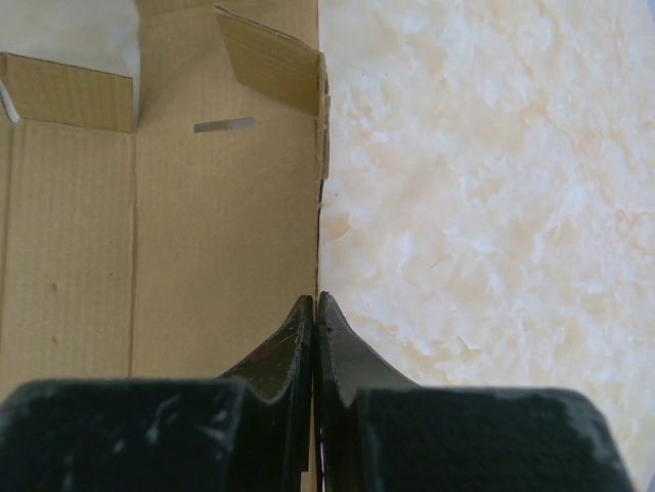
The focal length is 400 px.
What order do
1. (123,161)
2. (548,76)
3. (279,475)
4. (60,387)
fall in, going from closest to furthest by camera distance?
(60,387), (279,475), (123,161), (548,76)

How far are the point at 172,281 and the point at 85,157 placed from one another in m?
0.07

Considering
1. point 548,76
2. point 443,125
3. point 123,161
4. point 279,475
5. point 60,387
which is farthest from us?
point 548,76

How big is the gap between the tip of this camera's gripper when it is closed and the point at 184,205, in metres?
0.09

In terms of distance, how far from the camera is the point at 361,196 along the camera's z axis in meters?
0.25

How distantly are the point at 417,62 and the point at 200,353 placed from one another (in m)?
0.23

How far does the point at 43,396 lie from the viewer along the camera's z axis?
0.03m

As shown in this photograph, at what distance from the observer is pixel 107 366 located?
181 mm

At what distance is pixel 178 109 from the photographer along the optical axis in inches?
7.57

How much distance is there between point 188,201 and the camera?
19.1 centimetres

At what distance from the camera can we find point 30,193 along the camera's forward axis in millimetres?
170

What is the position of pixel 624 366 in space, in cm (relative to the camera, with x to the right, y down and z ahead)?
(28.9, 11.3, 38.5)

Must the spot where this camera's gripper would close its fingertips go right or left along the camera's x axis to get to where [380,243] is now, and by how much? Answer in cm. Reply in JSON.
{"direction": "right", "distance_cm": 3.7}

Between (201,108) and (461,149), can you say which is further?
(461,149)

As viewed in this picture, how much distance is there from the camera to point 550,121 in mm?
334

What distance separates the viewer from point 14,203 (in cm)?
16.8

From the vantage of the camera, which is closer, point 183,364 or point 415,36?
point 183,364

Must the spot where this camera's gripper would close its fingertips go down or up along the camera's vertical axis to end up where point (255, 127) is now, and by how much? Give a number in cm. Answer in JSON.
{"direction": "up", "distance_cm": 7.9}

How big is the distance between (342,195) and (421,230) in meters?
0.06

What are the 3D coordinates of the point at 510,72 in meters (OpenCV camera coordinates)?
(0.143, -0.139, 0.312)

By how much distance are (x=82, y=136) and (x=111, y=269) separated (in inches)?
2.39

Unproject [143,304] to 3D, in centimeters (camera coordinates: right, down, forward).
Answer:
(-8.5, 2.6, 18.6)

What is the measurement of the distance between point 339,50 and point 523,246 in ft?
0.67

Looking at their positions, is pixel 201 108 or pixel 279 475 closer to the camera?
pixel 279 475

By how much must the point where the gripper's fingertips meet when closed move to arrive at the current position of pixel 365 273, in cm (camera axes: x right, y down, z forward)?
(2.8, -0.5, 10.2)

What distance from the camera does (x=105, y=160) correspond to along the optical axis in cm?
18.2

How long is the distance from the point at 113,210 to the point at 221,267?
0.06 m
